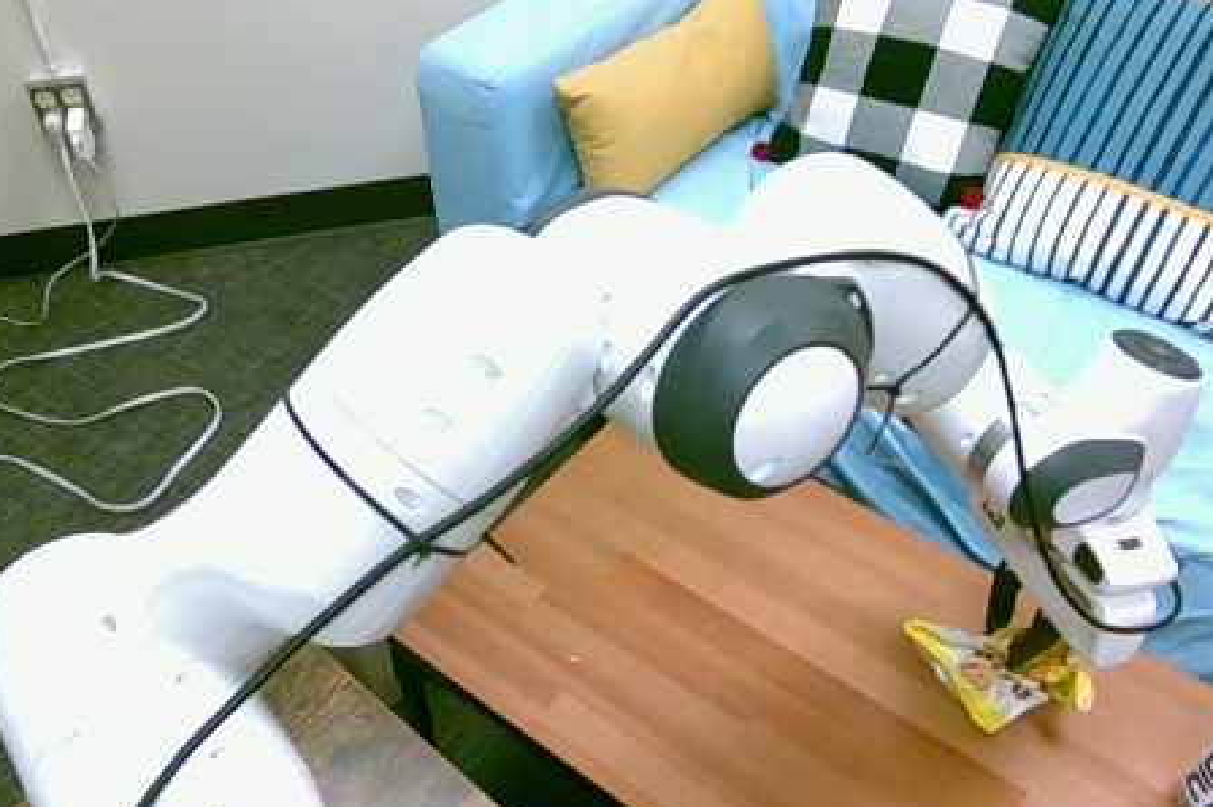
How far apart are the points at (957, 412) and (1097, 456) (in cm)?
10.0
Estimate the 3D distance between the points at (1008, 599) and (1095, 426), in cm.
28.0
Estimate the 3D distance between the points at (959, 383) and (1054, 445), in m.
0.190
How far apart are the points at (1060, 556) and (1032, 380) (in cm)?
18.5
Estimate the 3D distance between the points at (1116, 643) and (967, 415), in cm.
22.8
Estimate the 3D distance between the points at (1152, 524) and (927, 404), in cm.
35.6
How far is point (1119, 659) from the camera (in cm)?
84.5
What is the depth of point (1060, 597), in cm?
88.2
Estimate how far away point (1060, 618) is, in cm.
88.4
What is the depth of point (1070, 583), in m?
0.870
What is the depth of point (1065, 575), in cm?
87.6
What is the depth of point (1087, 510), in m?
0.760
